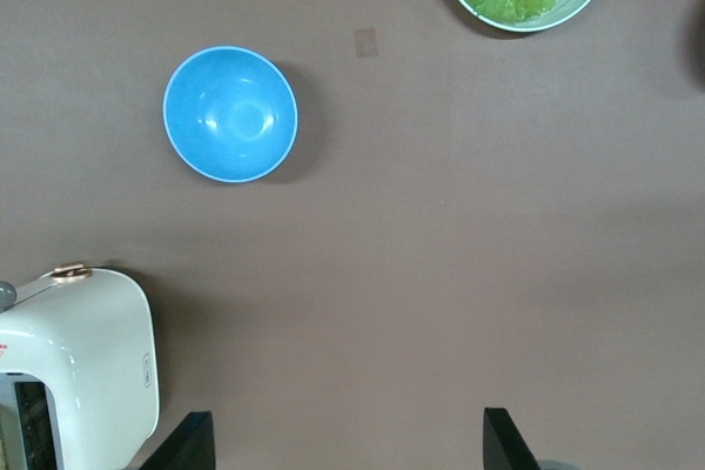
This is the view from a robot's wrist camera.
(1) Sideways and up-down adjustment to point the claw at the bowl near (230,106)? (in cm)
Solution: 15.4 cm to the left; 18.5 cm up.
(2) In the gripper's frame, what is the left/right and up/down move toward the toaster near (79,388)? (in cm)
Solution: 26.4 cm to the left; 8.9 cm down.
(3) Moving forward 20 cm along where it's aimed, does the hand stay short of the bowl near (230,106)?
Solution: Yes.
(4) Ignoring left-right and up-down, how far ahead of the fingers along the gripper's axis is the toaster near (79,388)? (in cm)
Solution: 24.0 cm.
